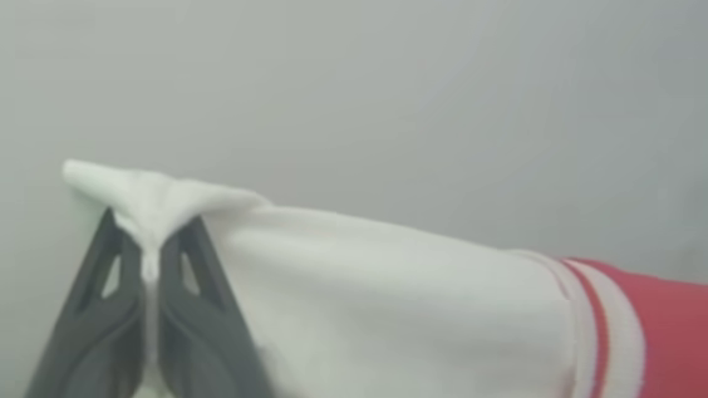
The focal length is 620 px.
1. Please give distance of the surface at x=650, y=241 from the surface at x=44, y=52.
67.1 centimetres
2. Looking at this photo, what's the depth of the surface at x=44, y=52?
43.4 centimetres
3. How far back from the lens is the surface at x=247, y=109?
52.4 centimetres
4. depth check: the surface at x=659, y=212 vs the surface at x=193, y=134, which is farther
the surface at x=659, y=212
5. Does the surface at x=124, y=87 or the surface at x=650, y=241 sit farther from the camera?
the surface at x=650, y=241
